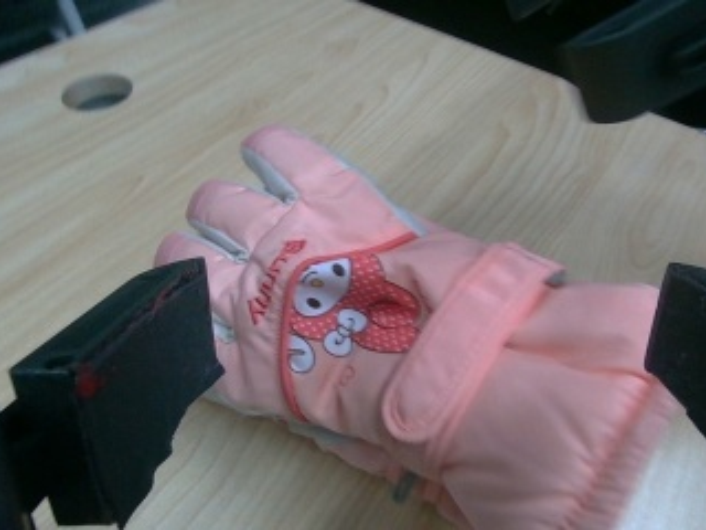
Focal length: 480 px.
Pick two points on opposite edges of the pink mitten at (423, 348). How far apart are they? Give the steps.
Real size ≈ 18.5 cm
Endpoints: (169, 237), (650, 447)
Size in pixels = √((650 − 169)² + (447 − 237)²) = 525 px
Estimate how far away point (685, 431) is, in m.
0.222
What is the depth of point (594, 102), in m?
0.117
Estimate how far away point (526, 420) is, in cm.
13.0
